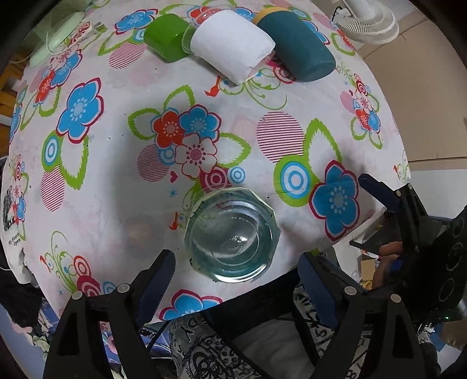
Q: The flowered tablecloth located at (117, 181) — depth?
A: Approx. 6.1 in.
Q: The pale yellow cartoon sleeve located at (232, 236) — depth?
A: Approx. 4.2 in.
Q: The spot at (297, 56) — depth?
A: Approx. 5.4 in.
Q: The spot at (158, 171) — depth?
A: Approx. 6.4 in.
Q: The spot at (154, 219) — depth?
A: Approx. 6.5 in.
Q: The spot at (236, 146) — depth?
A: Approx. 6.8 in.
